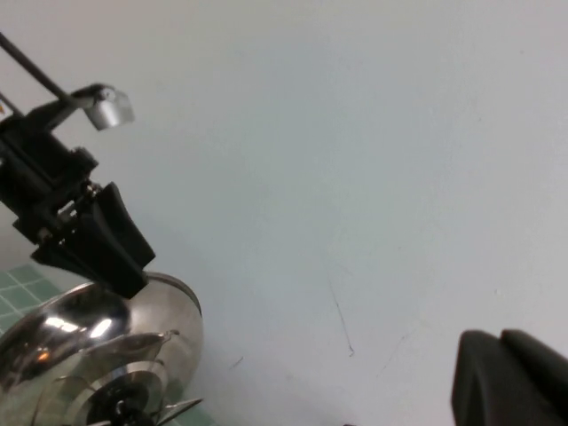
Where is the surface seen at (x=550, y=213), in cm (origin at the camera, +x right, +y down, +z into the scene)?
(23.7, -1.2, 47.0)

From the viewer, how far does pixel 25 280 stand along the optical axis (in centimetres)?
78.7

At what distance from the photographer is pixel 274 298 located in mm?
624

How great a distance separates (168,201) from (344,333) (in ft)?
0.893

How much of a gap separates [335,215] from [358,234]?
0.106ft

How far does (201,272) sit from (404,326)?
10.22 inches

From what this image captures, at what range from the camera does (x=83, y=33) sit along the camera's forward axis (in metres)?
0.672

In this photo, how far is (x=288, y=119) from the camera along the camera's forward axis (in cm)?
56.8

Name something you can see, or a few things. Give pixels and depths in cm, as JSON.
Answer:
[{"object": "pot lid", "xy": [98, 356], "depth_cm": 39.4}]

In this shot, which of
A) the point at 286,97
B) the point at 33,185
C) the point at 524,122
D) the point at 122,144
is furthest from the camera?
the point at 122,144

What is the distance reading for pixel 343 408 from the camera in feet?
1.996

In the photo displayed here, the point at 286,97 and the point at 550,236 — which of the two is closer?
the point at 550,236

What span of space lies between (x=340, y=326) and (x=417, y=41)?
30.3 cm

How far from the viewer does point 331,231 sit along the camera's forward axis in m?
0.572

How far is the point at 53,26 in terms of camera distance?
69.3 cm

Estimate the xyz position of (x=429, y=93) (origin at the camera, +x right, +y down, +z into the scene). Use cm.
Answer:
(14.0, -12.5, 49.9)

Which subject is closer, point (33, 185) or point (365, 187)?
point (33, 185)

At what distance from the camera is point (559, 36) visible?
44.4 cm
